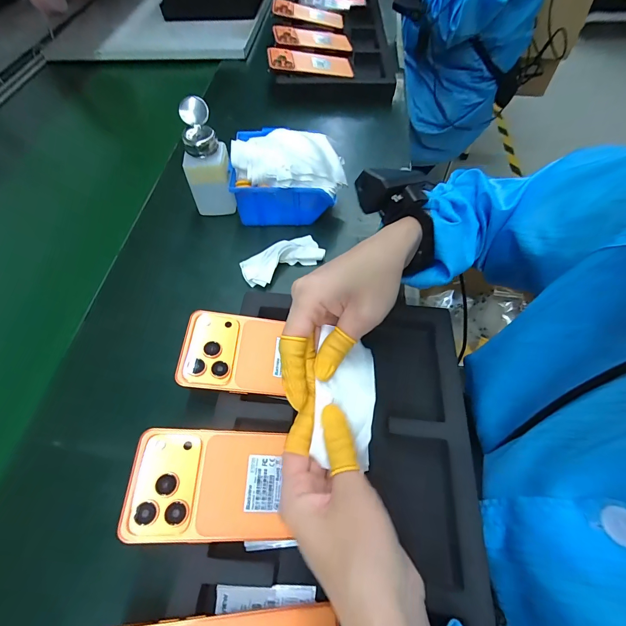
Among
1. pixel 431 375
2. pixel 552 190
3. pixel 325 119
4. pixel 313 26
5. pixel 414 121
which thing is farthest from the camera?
pixel 414 121

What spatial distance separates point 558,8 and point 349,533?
135.5cm

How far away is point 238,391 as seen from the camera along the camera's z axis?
0.295 meters

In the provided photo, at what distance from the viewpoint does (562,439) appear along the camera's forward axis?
21.9 cm

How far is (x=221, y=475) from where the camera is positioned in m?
0.262

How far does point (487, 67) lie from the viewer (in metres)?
0.834

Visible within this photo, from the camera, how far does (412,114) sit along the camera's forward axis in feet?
3.120

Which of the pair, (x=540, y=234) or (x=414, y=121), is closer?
(x=540, y=234)

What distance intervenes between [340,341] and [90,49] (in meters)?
0.861

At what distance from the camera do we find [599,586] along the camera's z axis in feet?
0.571

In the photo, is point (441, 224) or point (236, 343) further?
point (236, 343)

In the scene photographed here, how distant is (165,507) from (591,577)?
26.5 centimetres

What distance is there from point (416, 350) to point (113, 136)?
3.888 feet

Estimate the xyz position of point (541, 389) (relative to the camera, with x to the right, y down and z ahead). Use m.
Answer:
(0.176, 0.059, 0.253)

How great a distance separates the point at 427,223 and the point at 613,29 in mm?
2291

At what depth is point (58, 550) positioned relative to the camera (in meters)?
0.279

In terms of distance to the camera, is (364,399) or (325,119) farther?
(325,119)

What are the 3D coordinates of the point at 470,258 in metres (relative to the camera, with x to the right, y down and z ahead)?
(0.136, -0.047, 0.285)

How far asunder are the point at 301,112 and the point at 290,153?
27.9 cm

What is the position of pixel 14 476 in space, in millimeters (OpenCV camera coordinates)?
(-267, 146, 294)

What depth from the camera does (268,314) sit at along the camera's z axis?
0.355 meters

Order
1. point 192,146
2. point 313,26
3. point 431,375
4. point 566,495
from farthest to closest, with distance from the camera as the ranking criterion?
point 313,26 → point 192,146 → point 431,375 → point 566,495

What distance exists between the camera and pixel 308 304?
8.88 inches
